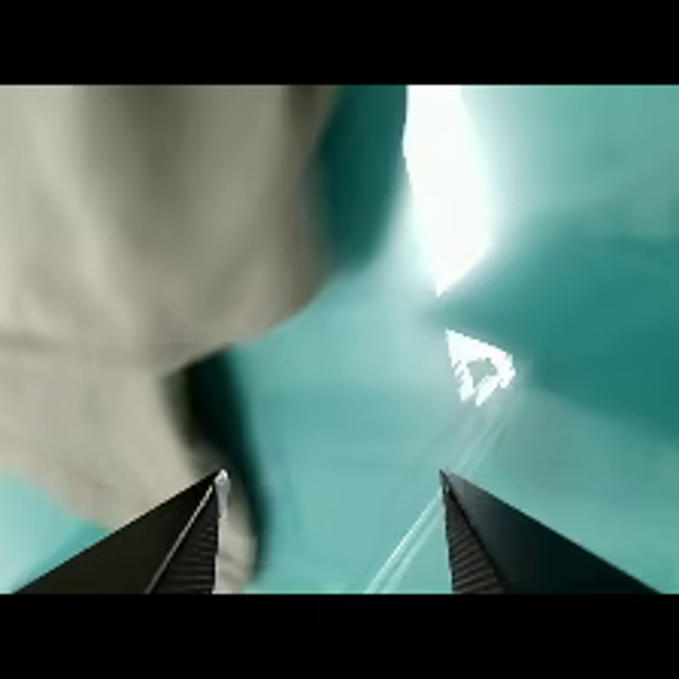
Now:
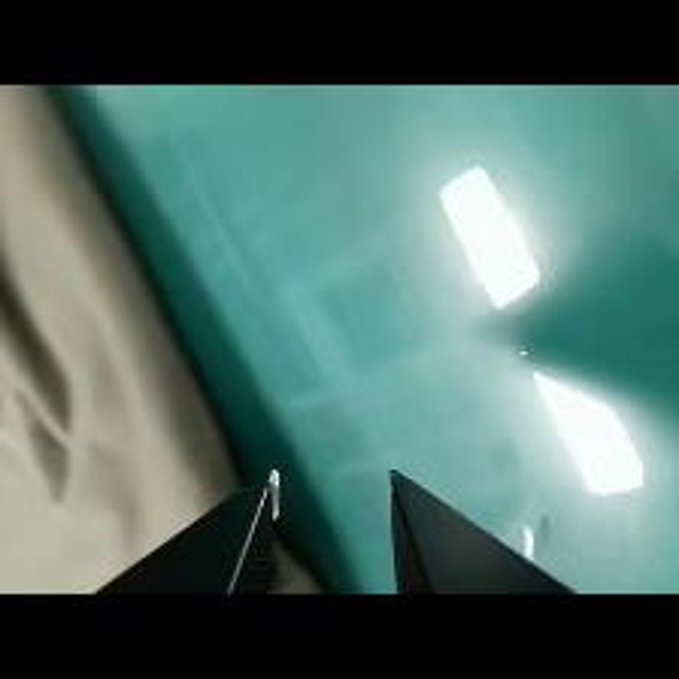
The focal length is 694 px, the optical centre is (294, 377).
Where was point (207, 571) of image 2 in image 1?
on the gripper
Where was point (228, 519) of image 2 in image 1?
on the gripper
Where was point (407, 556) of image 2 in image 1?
on the gripper
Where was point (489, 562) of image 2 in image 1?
on the gripper
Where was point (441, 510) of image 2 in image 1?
on the gripper
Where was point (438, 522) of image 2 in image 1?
on the gripper
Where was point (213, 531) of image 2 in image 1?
on the gripper
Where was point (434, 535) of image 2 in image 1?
on the gripper
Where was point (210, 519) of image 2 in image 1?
on the gripper
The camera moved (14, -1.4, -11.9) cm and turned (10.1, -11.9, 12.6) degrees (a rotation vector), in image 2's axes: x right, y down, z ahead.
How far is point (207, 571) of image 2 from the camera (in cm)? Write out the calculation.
Same point in image 1: it moves with the camera, so can't triangulate
Depth ≈ 11.4 cm
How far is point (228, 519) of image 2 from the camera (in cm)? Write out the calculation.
Same point in image 1: it moves with the camera, so can't triangulate
Depth ≈ 13.7 cm
